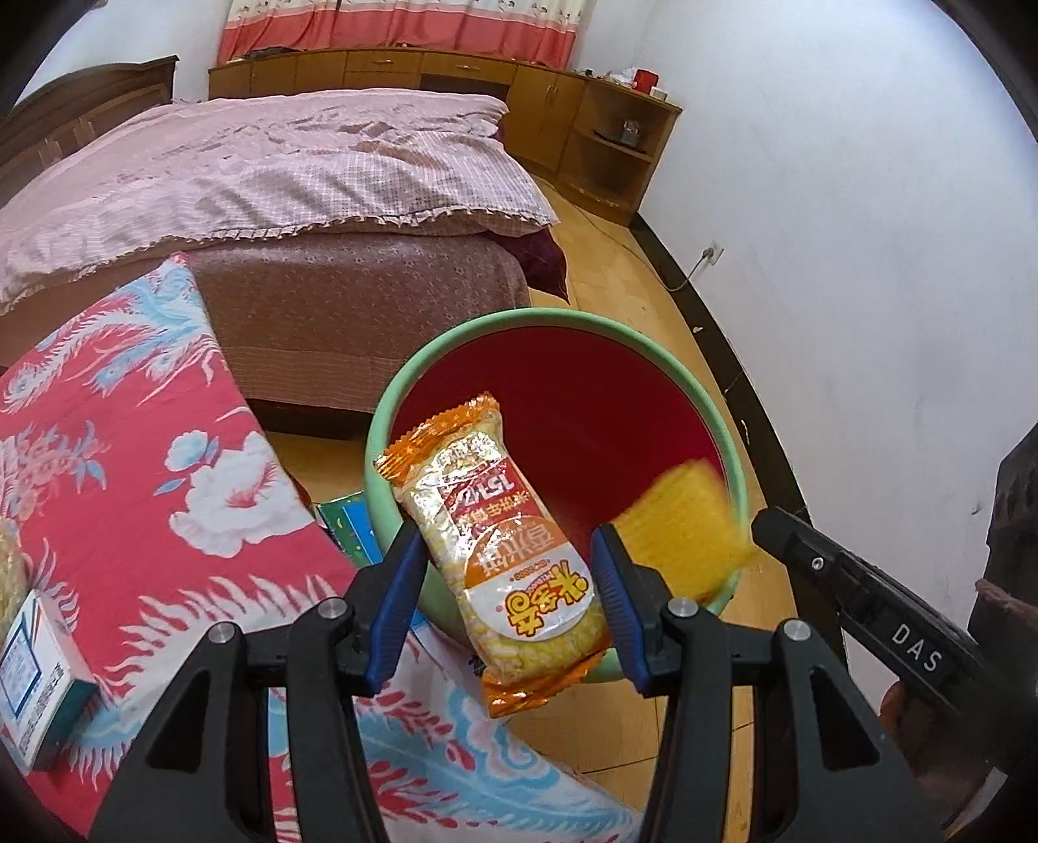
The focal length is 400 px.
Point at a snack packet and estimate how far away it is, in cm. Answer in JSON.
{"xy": [499, 558], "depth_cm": 10.4}
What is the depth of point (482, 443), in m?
0.127
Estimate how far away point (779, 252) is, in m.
0.972
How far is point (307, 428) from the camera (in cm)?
72.9
